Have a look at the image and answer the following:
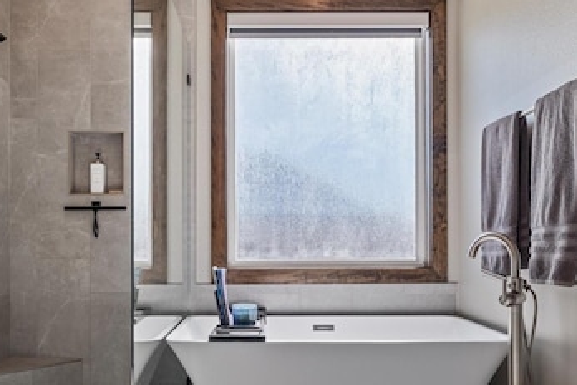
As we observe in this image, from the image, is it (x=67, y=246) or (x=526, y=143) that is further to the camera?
(x=67, y=246)

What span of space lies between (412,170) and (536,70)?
944 mm

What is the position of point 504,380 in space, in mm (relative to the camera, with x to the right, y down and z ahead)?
(1022, 896, 2304)

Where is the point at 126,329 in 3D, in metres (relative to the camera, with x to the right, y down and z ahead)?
(-0.91, 0.77, 2.66)

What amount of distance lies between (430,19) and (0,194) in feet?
8.42

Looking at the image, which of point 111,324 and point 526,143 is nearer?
point 526,143

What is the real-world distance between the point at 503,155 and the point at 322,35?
1322 mm

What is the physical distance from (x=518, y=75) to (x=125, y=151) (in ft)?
6.48

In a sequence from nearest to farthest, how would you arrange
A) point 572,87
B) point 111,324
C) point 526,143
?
point 572,87, point 526,143, point 111,324

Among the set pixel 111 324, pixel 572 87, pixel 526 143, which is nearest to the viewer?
pixel 572 87

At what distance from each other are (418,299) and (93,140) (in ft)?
6.64

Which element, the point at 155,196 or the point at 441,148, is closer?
the point at 155,196

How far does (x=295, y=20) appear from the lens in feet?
9.67

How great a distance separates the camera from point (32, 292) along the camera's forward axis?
260 cm

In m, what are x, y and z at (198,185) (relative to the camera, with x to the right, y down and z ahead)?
(-0.51, -0.03, 2.79)

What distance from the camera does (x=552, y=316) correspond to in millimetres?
1902

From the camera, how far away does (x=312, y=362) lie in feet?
6.27

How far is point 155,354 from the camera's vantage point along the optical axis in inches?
70.0

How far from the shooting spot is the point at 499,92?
2425 millimetres

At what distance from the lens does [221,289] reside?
238 centimetres

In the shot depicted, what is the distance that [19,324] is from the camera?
258 centimetres

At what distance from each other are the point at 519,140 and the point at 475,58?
2.58 ft

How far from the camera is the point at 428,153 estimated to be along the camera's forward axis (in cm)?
294
